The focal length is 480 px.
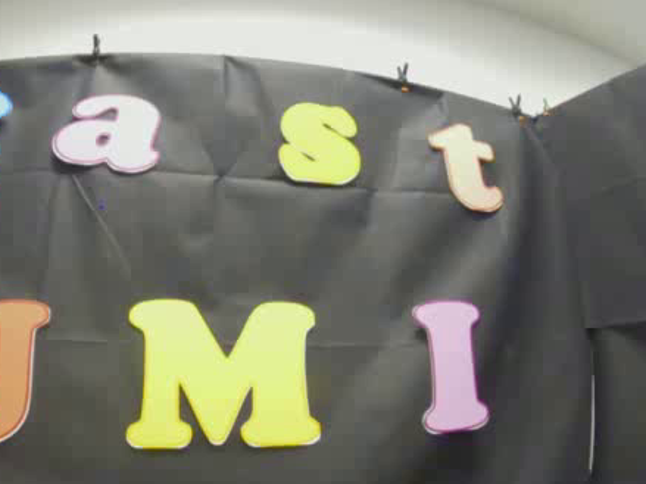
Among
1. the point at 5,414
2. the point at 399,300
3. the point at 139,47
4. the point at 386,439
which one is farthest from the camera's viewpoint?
the point at 139,47

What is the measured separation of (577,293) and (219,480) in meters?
1.056

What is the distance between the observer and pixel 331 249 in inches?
41.25

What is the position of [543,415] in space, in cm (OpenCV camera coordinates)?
(54.2, 42.0, 98.8)

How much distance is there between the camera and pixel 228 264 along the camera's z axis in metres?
0.951

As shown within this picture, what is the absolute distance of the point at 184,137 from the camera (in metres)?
1.070

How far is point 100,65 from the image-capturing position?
3.671ft

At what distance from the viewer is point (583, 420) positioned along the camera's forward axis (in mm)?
1016

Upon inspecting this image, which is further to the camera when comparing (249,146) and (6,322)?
(249,146)

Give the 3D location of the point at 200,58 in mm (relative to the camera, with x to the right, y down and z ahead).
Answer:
(-292, -592, 1204)

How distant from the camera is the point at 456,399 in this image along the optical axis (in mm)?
915

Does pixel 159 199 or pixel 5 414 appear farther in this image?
pixel 159 199

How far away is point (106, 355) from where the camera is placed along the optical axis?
2.526 feet

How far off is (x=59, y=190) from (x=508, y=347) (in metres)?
1.068

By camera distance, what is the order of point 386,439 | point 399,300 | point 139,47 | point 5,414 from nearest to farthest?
point 5,414
point 386,439
point 399,300
point 139,47

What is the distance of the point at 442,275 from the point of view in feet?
3.567

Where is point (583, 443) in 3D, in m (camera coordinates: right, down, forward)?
(0.687, 0.508, 0.987)

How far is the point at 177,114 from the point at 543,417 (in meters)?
1.182

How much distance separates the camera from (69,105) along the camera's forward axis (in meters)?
1.031

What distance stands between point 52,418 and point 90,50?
111.8cm

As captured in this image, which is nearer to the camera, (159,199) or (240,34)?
(159,199)

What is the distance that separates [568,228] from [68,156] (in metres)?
1.313

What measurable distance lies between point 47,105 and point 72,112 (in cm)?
7.7
